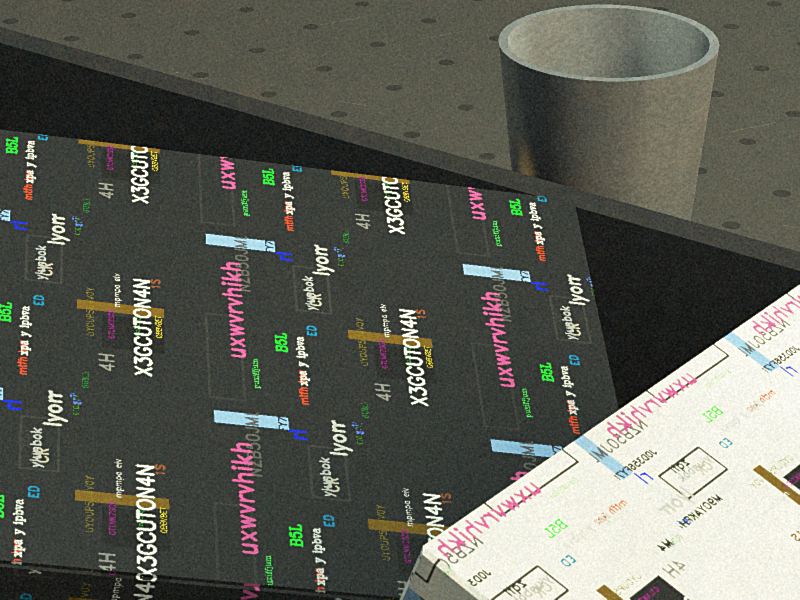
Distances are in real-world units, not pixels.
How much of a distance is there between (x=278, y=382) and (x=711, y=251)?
168mm

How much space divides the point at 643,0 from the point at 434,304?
1.687ft

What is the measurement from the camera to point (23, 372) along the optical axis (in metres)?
0.665

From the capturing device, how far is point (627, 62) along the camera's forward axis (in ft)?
3.010

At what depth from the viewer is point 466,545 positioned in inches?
18.05

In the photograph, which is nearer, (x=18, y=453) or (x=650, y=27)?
(x=18, y=453)

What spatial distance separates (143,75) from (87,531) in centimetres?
31.6

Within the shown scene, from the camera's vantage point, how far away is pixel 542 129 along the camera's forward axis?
871 mm

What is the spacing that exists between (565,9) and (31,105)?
0.185m

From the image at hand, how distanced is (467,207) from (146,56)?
41.7 centimetres

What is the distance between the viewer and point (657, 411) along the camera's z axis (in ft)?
1.643

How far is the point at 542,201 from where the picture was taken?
76.5 centimetres

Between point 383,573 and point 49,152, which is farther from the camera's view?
point 49,152

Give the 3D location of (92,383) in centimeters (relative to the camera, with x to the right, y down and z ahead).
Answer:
(-7.3, 2.0, 66.7)

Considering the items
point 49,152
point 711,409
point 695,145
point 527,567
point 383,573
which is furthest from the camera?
point 695,145

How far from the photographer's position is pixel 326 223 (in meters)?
0.736

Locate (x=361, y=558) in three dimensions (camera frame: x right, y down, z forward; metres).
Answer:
(-0.009, 0.059, 0.640)

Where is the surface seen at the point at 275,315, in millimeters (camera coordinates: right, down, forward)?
(-31, 4, 702)

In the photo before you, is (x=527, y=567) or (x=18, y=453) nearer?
(x=527, y=567)

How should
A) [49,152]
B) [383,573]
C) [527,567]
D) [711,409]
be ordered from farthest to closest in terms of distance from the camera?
1. [49,152]
2. [383,573]
3. [711,409]
4. [527,567]

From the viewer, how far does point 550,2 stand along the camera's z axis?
1205 millimetres

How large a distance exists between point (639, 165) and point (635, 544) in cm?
40.8

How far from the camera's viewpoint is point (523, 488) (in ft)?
1.554
